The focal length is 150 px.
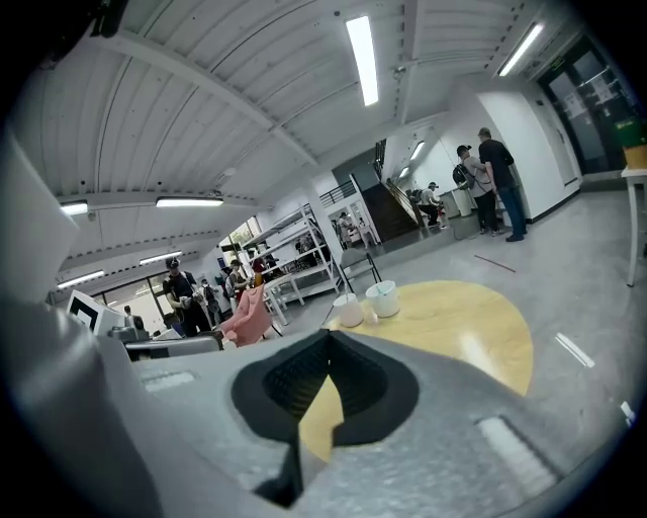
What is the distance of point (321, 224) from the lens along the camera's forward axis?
137.04 inches

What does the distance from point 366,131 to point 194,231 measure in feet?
17.22

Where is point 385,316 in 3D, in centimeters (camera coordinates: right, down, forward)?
(19.1, 19.3, 45.4)

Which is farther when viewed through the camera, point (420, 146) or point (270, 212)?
point (270, 212)

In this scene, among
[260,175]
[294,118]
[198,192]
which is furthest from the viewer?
[260,175]

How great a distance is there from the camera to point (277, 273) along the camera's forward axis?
3.96 meters

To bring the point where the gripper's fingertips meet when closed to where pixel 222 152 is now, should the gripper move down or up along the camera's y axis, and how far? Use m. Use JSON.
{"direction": "up", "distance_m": 1.655}

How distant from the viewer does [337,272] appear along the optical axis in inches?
148.34

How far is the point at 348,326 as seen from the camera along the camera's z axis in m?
0.50

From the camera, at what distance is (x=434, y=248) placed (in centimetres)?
292.1

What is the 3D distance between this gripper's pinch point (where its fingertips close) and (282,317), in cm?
287.7

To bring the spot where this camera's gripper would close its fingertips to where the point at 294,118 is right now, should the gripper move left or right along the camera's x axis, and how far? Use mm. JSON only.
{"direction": "left", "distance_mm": 474}

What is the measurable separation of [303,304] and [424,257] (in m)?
2.74

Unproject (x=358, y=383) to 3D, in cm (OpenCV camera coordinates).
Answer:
(1.6, 6.3, 6.2)

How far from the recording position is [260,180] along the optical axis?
3.15 m

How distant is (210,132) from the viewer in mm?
1371

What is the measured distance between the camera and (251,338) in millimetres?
1689

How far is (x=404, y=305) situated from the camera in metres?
0.47

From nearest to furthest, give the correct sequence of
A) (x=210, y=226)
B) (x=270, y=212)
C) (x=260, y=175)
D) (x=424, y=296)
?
(x=424, y=296)
(x=260, y=175)
(x=210, y=226)
(x=270, y=212)

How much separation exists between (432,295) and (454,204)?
4.68 meters

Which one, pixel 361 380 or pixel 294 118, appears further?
pixel 294 118

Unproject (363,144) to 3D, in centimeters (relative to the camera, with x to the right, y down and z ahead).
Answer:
(80.9, -242.8, 284.6)

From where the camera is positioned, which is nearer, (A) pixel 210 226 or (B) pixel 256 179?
(B) pixel 256 179

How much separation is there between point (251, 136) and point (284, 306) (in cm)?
346.2

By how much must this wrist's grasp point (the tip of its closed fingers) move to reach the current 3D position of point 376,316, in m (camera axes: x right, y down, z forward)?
(0.181, 0.155, 0.388)

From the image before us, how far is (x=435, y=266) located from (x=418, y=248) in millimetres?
921

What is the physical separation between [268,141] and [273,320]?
3.49 m
